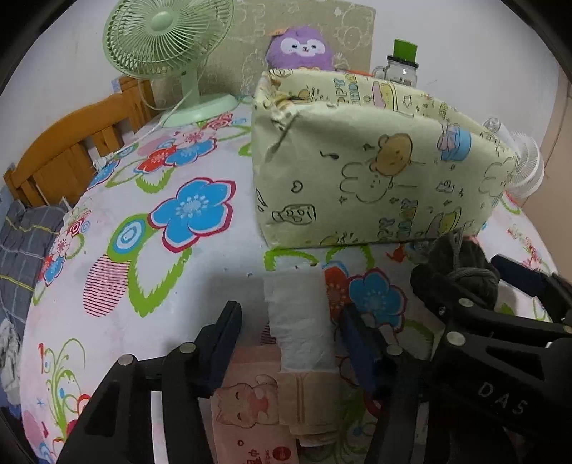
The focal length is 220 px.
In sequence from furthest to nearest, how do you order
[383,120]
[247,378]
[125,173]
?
[125,173], [247,378], [383,120]

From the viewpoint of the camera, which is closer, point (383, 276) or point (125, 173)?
point (383, 276)

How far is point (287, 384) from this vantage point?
0.284 feet

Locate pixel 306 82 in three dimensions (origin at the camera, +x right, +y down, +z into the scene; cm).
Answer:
(1.8, -16.5, 17.2)

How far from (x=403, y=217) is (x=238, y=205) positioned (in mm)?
130

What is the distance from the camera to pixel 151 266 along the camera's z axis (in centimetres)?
14.4

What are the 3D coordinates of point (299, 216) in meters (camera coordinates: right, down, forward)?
(0.006, -0.018, 0.119)

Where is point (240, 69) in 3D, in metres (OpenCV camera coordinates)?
(-0.116, -0.435, 0.387)

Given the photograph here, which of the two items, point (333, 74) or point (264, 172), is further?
point (333, 74)

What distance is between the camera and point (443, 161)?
8.8 centimetres

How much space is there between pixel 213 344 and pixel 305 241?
0.085 m

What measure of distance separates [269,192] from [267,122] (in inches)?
1.45

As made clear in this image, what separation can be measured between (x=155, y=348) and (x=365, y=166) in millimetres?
155

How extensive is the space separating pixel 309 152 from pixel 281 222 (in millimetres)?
48

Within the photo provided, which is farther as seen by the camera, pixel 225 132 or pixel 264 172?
pixel 225 132

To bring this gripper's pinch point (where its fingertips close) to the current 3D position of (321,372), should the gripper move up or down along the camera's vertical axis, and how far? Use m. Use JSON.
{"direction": "down", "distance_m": 0.022}

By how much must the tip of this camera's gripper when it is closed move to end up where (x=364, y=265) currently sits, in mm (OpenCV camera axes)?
(53, -24, 15)

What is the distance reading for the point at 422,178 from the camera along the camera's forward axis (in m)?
0.098

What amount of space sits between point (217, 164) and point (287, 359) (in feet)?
0.702

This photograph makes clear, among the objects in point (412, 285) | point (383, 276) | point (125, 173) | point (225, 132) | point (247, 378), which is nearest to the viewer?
point (247, 378)

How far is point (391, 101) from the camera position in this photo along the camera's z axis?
184 millimetres

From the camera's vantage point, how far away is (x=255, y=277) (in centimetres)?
14.0

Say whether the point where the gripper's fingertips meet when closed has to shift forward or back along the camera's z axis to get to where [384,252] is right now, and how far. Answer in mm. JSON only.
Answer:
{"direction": "forward", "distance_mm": 21}

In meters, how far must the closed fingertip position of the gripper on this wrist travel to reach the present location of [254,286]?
0.025

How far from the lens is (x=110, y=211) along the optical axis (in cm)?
18.4

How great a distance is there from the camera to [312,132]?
77 millimetres

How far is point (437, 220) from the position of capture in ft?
0.427
